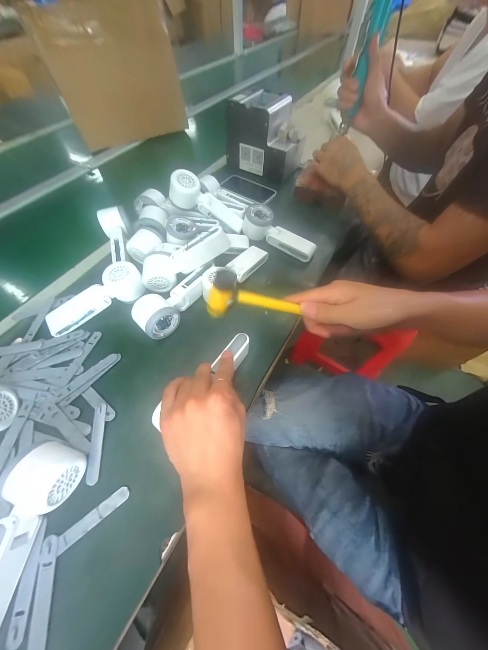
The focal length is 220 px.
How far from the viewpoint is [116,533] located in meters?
0.242

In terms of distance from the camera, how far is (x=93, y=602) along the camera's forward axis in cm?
21.4

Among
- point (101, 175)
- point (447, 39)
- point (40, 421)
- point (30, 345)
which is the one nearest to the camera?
point (40, 421)

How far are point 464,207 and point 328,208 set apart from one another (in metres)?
0.269

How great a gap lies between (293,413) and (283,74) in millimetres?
2024

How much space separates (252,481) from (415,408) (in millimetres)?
606

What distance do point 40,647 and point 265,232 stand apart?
0.615 metres

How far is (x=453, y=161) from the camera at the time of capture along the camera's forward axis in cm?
40.9

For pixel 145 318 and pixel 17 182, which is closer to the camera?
pixel 145 318

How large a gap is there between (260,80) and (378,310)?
5.460 feet

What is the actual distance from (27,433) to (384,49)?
0.913m

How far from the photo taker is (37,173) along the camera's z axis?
2.636 feet

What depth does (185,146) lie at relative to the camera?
2.508ft

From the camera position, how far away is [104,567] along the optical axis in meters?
0.226

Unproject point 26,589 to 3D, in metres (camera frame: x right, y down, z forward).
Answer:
(-0.220, 0.268, 0.221)

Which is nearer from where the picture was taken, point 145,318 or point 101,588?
point 101,588

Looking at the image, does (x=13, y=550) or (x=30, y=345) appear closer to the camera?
(x=13, y=550)

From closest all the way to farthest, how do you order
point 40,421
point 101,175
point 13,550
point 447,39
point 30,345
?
point 13,550, point 40,421, point 30,345, point 101,175, point 447,39

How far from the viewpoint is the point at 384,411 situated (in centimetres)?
39.6

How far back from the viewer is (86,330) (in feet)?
1.200

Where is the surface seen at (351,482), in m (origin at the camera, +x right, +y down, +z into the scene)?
(0.174, 0.256, 0.355)

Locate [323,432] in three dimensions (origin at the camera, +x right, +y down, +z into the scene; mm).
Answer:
(143, 194, 395)

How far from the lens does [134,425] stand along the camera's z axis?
11.90 inches
